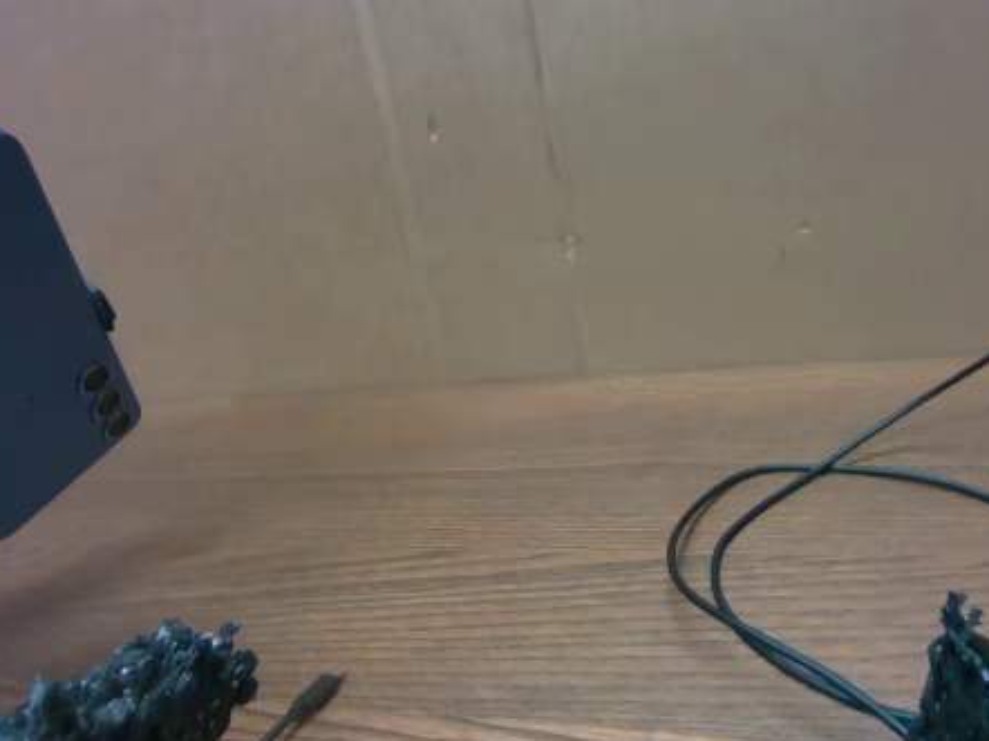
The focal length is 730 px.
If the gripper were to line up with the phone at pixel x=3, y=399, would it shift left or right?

left

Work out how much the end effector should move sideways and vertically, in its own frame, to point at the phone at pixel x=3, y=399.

left: 20.3 centimetres / down: 3.3 centimetres

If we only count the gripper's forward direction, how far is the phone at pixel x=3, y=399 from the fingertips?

around 15.5 centimetres

